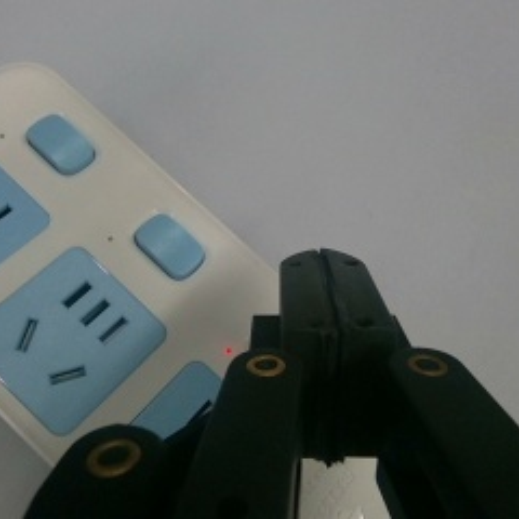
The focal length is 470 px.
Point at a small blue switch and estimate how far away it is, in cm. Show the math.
Pixel: (59, 143)
Edges: (37, 123), (85, 166)
Size in the image = √((85 - 37)² + (166 - 123)²) = 64 px
Actual size ≈ 1.8 cm
Distance = focal length · actual size / size in the image = 470 · 1.8 / 64 = 13.2 cm
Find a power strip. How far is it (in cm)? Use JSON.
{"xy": [63, 271], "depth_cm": 11.7}
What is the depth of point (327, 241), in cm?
17.0
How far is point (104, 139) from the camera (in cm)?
13.2
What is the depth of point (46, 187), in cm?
12.4
